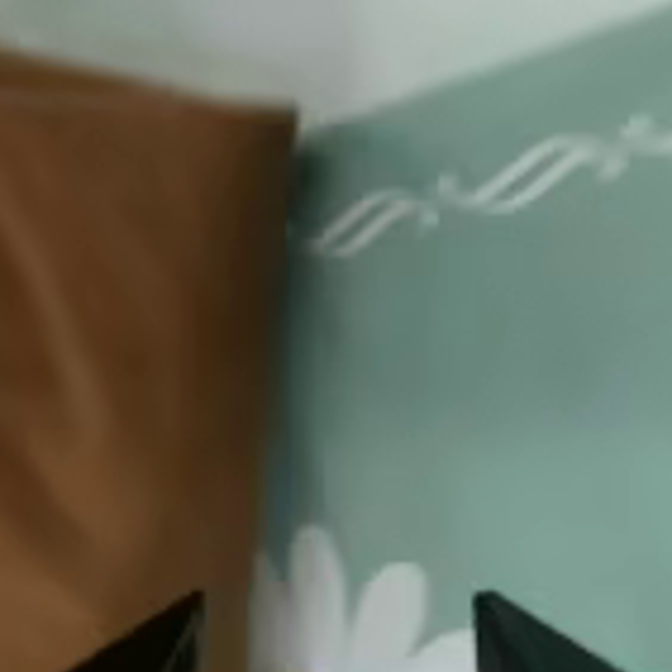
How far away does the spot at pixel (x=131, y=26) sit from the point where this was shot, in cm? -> ~22.7 centimeters
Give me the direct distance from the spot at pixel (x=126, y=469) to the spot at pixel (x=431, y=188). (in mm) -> ~92 millimeters
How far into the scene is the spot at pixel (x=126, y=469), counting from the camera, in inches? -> ~9.3 inches
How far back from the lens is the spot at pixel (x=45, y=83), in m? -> ~0.234 meters
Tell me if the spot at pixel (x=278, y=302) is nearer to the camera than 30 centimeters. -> Yes
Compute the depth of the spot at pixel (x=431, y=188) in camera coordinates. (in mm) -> ~200 millimeters
